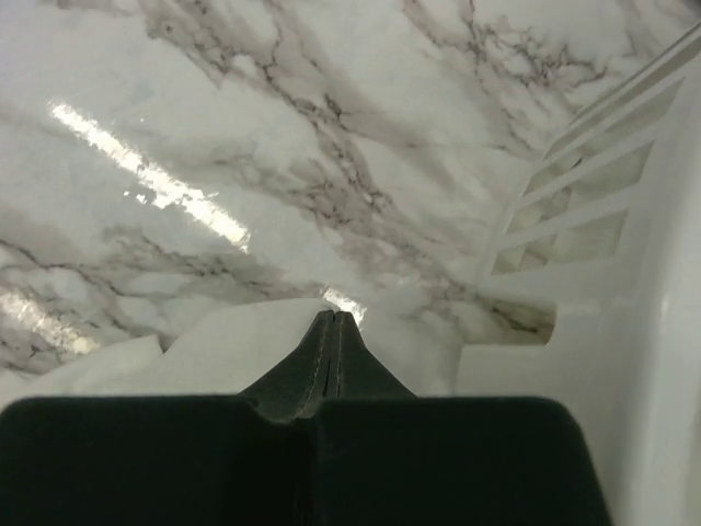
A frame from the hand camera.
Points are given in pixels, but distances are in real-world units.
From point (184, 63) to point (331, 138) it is 8.7 centimetres.
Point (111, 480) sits 3.0 centimetres from the camera.
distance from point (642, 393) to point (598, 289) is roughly 4.6 centimetres
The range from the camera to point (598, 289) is 11.7 centimetres.
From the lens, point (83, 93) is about 22.0 centimetres away.
